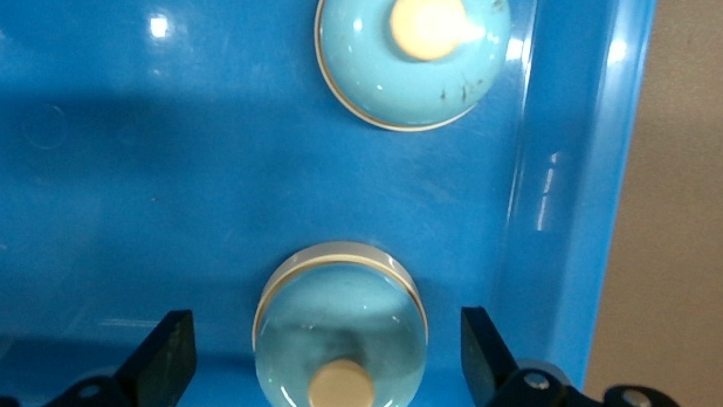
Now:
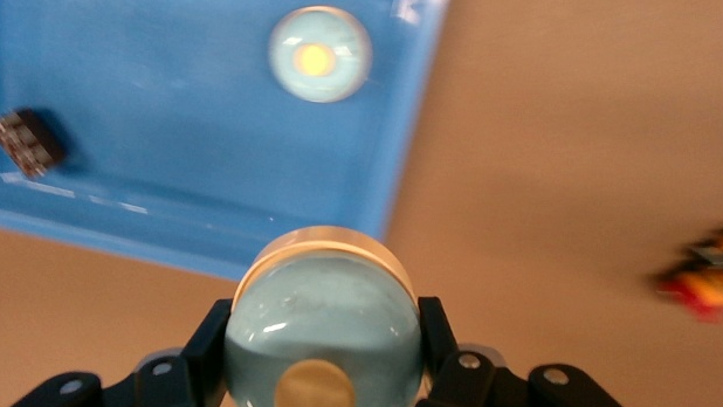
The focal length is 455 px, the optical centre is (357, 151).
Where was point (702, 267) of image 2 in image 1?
out of view
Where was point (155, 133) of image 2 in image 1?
[83, 242]
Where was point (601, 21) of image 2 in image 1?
out of view
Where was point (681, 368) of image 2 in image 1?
out of view
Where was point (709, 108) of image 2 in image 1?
out of view
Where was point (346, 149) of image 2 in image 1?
[466, 223]
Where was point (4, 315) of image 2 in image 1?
out of view
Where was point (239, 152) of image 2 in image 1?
[255, 258]
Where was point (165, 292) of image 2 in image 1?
out of view
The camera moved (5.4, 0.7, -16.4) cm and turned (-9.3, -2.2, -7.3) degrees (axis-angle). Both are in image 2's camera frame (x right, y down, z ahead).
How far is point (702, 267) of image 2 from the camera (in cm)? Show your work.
Same point in image 1: out of view, so can't triangulate
Depth by eye ≈ 34.4 cm
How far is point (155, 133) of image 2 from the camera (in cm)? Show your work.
Same point in image 1: (83, 242)
Lens distortion: small
Corrected for the turn = (83, 242) rotated by (9.3, 2.2, 7.3) degrees = (105, 133)
Shift in x = 105 − 155 = -50 px
Pixels from centre = 105 − 357 = -252 px
Depth = (focal length × move right − pixels from centre × move ahead) / shift = (455 × 5.4 − (-252) × (-16.4)) / (-50) = (2457 − 4132.8) / (-50) = -1675.8 / (-50) = 33.5 cm
